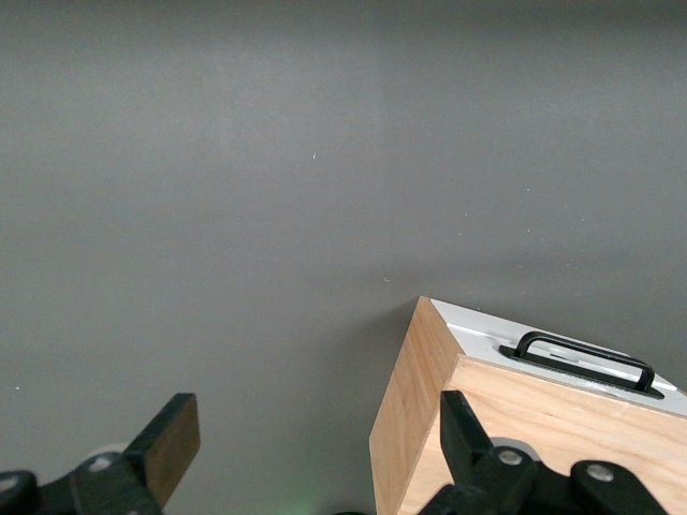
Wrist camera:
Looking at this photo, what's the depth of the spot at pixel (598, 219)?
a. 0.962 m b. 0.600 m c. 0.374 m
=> b
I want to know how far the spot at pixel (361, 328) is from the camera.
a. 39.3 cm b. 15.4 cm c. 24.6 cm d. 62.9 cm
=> d
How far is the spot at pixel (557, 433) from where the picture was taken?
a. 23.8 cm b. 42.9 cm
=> b
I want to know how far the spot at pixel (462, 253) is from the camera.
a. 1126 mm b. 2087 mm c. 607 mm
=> c
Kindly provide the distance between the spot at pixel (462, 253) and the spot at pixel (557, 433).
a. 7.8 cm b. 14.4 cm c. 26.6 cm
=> c
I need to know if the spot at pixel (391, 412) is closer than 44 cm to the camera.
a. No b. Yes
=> a
